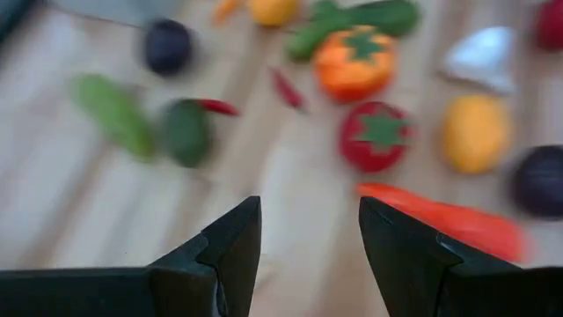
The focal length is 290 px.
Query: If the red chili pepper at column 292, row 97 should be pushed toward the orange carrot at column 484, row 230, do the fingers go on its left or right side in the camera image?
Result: Left
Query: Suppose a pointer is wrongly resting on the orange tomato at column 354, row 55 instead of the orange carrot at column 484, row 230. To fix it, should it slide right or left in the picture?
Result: Right
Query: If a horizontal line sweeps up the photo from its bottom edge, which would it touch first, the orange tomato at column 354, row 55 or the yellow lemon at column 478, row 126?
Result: The yellow lemon
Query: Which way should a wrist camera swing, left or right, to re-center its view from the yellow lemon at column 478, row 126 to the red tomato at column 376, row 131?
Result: Left
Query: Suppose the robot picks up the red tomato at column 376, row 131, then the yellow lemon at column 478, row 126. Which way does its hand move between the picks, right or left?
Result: Right
